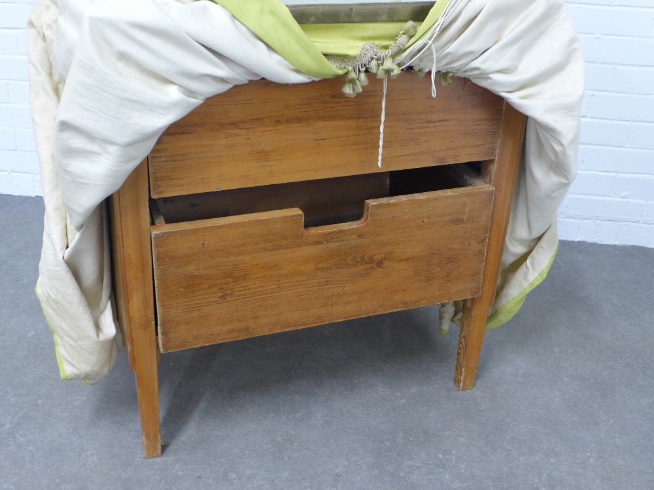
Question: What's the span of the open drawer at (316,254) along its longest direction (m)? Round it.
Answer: 0.66 m

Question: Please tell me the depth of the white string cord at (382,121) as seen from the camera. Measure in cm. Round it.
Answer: 192 cm

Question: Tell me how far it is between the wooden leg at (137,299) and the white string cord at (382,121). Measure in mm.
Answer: 563 mm

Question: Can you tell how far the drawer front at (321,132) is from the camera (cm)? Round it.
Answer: 189 cm

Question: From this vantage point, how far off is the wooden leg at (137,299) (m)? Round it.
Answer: 1.92 m

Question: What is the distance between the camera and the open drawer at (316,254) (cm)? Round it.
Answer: 198 cm

